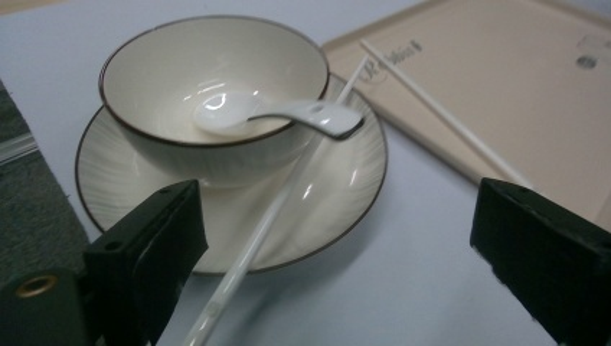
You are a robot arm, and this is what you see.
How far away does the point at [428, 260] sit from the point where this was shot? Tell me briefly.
Somewhere near 18.7 cm.

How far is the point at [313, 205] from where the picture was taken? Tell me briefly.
I'd estimate 19.3 cm.

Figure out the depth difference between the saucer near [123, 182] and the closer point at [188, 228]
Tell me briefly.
Estimated 10.1 cm.

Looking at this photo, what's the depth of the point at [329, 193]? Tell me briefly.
I'd estimate 19.9 cm.

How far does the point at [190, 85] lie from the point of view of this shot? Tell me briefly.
About 20.2 cm from the camera.

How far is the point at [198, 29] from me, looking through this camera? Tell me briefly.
It's roughly 19.8 cm from the lens.

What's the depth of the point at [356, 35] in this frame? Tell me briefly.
Maybe 32.7 cm.

